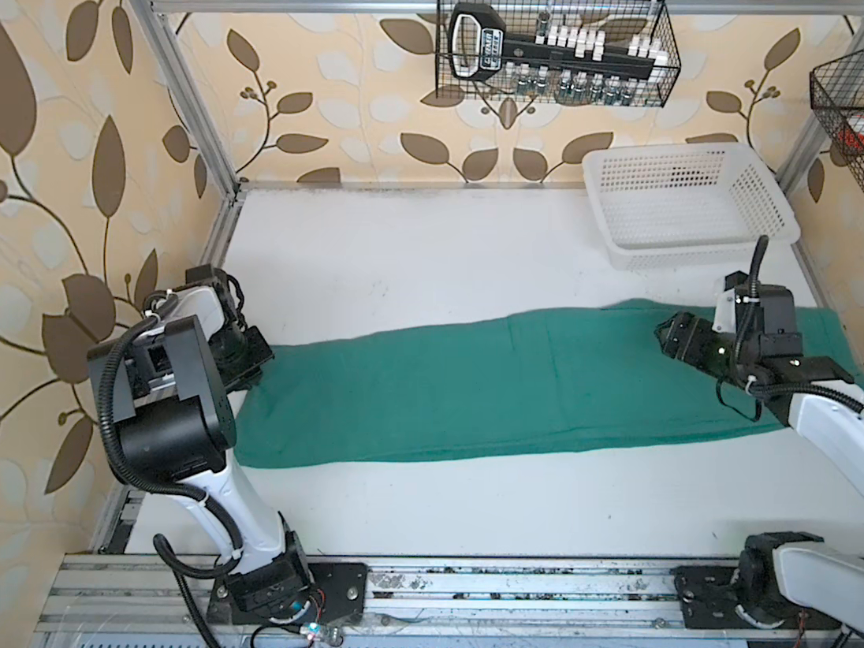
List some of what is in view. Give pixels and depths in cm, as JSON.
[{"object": "white plastic laundry basket", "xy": [702, 203], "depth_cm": 119.8}, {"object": "aluminium frame back bar", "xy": [164, 0], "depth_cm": 92.7}, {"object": "black handheld tool in basket", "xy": [481, 45], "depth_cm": 86.1}, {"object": "red capped item in basket", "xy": [860, 128], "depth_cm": 89.0}]
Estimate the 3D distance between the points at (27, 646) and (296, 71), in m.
0.91
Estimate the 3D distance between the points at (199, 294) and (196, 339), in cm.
17.1
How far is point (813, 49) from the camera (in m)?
1.02
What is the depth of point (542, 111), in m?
1.13
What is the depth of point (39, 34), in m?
0.74
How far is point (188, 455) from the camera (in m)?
0.50
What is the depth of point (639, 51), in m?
0.84
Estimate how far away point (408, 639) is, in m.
0.73
